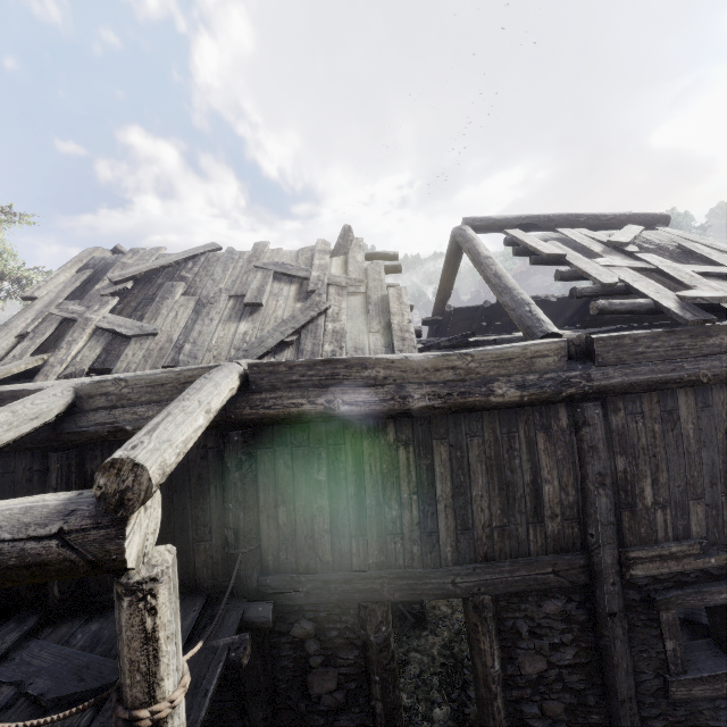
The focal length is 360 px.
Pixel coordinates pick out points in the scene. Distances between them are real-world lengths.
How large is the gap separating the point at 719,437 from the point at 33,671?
345 inches

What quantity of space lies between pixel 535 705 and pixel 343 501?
379 cm

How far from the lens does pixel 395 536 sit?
16.2 feet

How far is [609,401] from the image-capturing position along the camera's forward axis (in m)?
4.98

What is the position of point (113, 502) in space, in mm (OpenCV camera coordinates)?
(-1775, 986, 2576)

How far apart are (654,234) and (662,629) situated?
7.83 meters

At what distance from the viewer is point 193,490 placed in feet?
16.0

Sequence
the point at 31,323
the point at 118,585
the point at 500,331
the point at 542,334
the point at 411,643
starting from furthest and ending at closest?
the point at 500,331 → the point at 411,643 → the point at 31,323 → the point at 542,334 → the point at 118,585

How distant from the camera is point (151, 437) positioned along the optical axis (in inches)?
112

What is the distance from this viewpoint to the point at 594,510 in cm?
483

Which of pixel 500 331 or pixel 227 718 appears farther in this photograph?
pixel 500 331

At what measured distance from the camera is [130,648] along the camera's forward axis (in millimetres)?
2627

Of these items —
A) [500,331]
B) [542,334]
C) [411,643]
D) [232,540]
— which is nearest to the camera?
[232,540]

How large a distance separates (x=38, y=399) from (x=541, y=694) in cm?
758

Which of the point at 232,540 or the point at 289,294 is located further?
the point at 289,294

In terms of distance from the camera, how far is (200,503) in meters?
4.88

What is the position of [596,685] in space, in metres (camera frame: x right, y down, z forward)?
(3.19, 4.40, 4.97)

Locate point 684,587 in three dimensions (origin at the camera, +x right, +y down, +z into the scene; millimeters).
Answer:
(4386, 3067, 4969)

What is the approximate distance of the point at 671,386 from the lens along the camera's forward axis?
489 cm

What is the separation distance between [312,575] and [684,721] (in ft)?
18.0

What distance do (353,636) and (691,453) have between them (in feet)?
17.1

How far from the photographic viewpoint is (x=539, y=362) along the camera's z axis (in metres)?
4.93

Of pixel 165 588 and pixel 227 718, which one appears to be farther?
pixel 227 718
